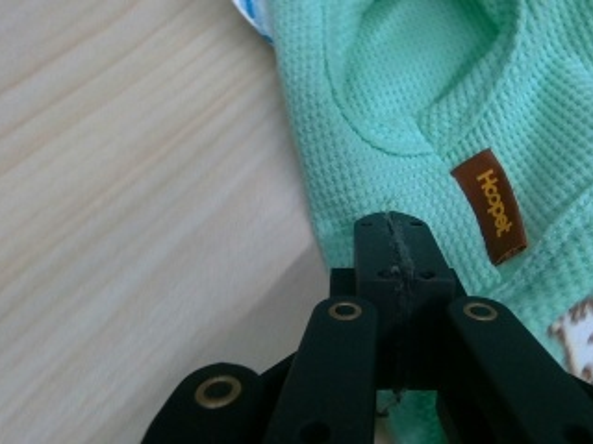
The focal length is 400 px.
Find the distance between the brown label at (480, 178) and the camera. Tell me briefly. Answer: Roughly 4.1 inches.
Looking at the picture, what's the actual width of the brown label at (480, 178)? Tell me briefly. Answer: Best guess: 0.4 inches.
Measure longest side of the brown label at (480, 178). Tell me briefly. Answer: Around 1.1 inches, longest side.
